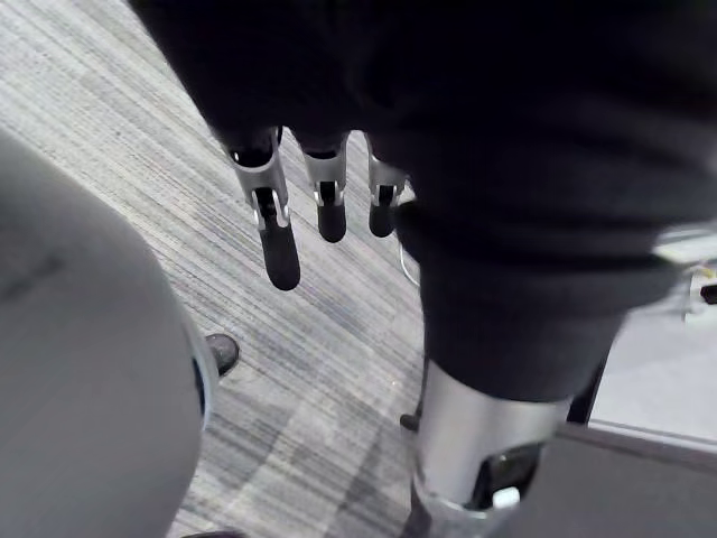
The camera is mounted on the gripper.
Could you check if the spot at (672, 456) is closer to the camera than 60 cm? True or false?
true

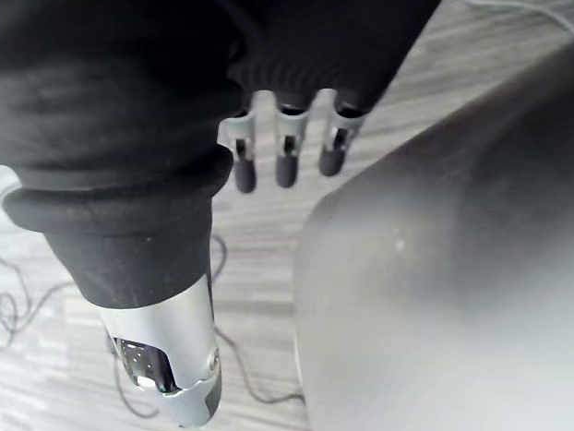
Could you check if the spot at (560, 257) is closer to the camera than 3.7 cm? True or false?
false

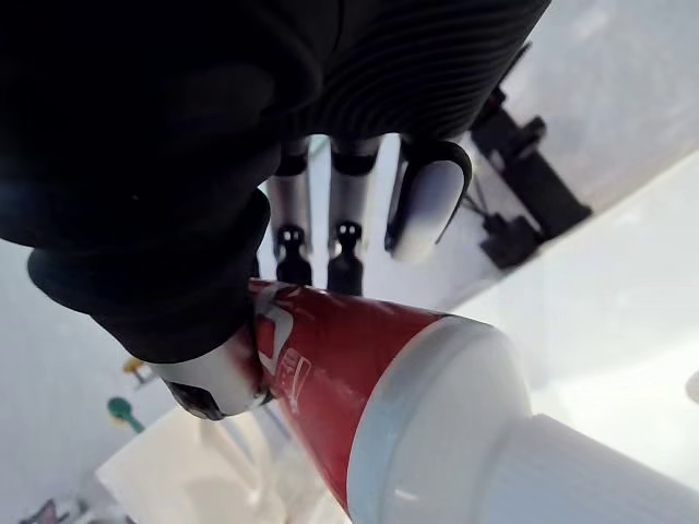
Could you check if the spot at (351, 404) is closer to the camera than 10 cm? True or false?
true

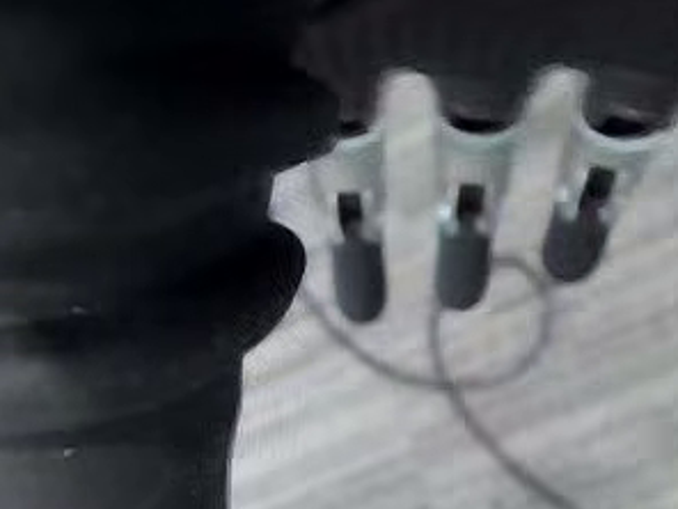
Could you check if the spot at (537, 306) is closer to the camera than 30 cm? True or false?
false

